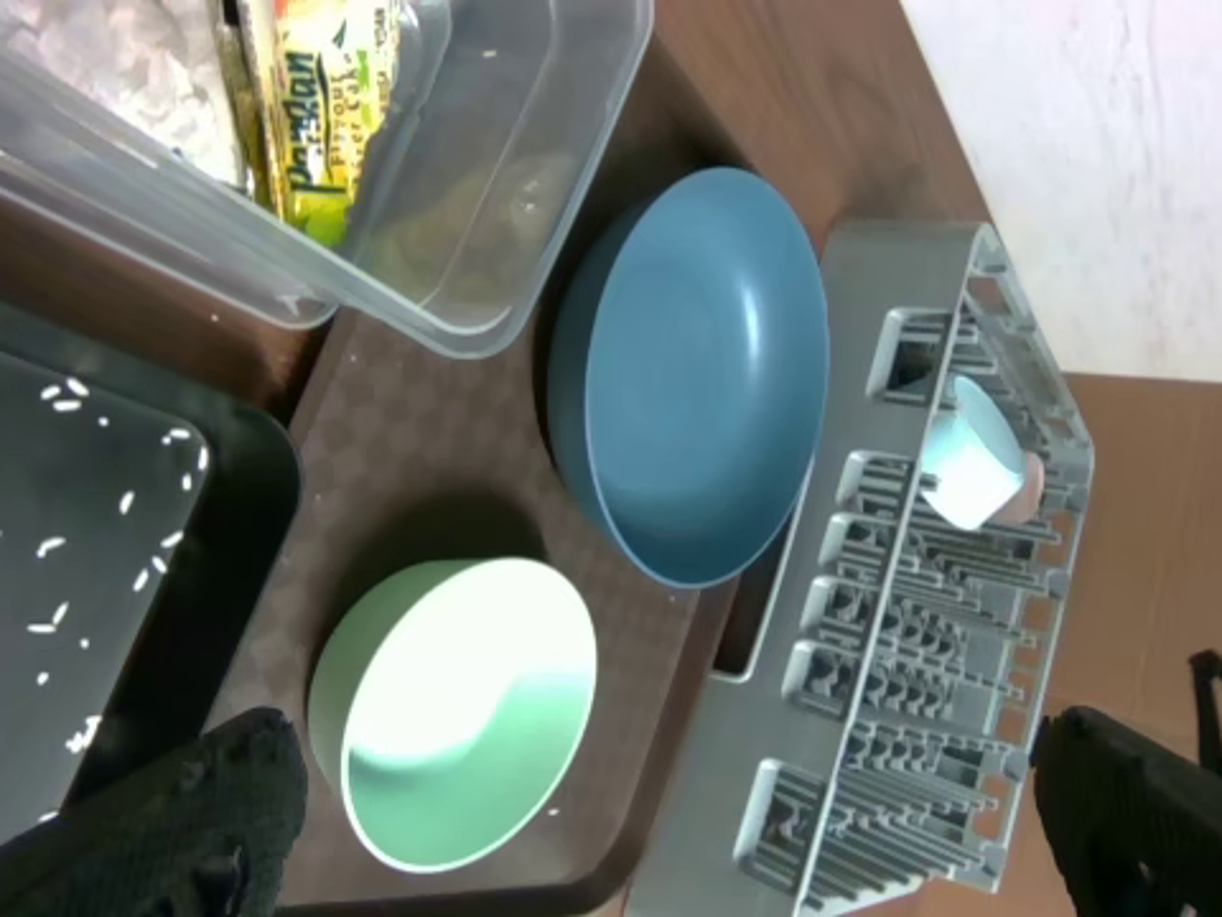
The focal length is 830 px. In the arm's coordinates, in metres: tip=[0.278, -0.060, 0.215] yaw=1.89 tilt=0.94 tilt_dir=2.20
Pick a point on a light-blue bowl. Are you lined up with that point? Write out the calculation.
Light-blue bowl: at (691, 340)
Where the gripper would land if lowered vertically: (29, 477)
Offset right in the image ≈ 0.299 m
Offset up in the image ≈ 0.024 m
Image right, in the arm's axes = (cos(yaw), sin(yaw)) = (cos(1.89), sin(1.89)) = (-0.314, 0.949)
Image up, in the arm's axes = (-sin(yaw), cos(yaw)) = (-0.949, -0.314)
Move = offset right * image right + offset up * image up = 0.299 * (-0.314, 0.949) + 0.024 * (-0.949, -0.314) = (-0.117, 0.276) m
Target = tip + move = (0.278, -0.060) + (-0.117, 0.276) = (0.161, 0.216) m
Distance to move = sqrt((-0.117)^2 + 0.276^2) = 0.300 m
Lined up (within 0.02 m)? 0.300 >= 0.02, so no
